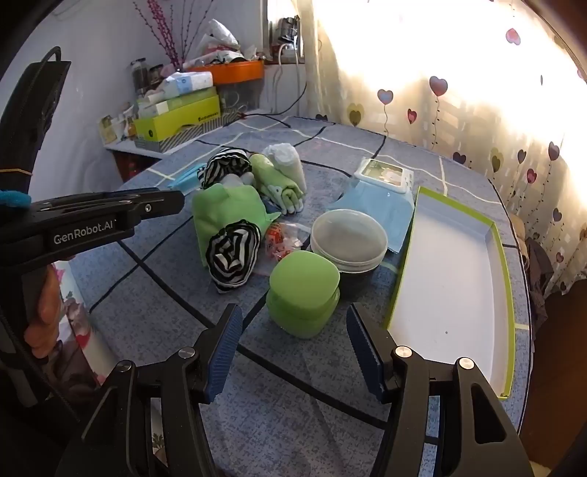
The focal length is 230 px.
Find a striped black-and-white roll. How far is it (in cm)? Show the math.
Location: (231, 254)
Endpoints: (226, 226), (246, 281)
Size in the image = sqrt((246 - 226)^2 + (281 - 226)^2) = 59 px
Actual size ≈ 6.0 cm
Distance = focal length * actual size / size in the image = 230 * 6.0 / 59 = 23.4 cm
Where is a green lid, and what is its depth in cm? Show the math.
Location: (304, 280)
Endpoints: (276, 266), (332, 294)
Size in the image = sqrt((332 - 276)^2 + (294 - 266)^2) = 63 px
Actual size ≈ 4.7 cm
Distance = focal length * actual size / size in the image = 230 * 4.7 / 63 = 17.2 cm
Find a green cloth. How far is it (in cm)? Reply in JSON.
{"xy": [217, 206], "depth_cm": 23.3}
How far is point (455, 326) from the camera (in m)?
0.183
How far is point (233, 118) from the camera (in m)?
0.652
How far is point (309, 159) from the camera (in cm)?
41.5
